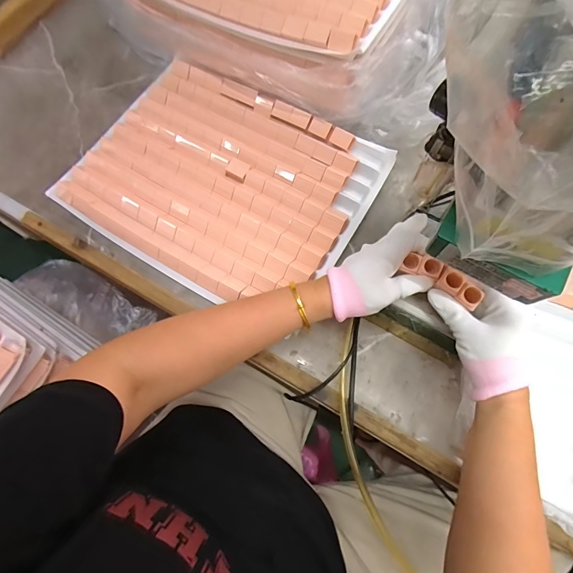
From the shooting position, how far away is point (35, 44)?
58.8 cm

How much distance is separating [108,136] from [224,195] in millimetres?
214

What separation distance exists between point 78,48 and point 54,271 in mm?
406

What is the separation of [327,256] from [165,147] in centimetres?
28.1

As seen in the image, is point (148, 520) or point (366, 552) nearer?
point (148, 520)

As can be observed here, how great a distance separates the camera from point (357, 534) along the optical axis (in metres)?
0.44

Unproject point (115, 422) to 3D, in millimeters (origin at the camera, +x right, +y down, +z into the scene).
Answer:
(-129, 102, 265)

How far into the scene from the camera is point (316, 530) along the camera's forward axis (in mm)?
349

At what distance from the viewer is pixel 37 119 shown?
1.859ft

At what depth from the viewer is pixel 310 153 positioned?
0.49 m

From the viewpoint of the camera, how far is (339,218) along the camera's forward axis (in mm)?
457

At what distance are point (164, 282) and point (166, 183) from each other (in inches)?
5.57

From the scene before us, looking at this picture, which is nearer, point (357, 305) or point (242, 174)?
point (357, 305)

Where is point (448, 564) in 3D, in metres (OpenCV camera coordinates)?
(0.142, 0.243, 0.308)

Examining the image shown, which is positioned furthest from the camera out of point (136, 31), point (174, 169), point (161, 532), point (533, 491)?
point (136, 31)

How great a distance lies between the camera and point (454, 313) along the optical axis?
1.154ft

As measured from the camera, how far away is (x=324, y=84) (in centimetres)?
45.6

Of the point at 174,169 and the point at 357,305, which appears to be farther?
the point at 174,169

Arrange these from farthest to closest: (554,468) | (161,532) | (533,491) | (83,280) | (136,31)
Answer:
(83,280)
(136,31)
(554,468)
(533,491)
(161,532)

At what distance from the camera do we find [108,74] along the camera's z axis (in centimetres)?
60.6

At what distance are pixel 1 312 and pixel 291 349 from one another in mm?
345

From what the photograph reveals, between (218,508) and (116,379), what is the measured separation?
0.14 metres

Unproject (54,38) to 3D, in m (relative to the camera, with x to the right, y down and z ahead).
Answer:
(-0.397, -0.425, 0.603)
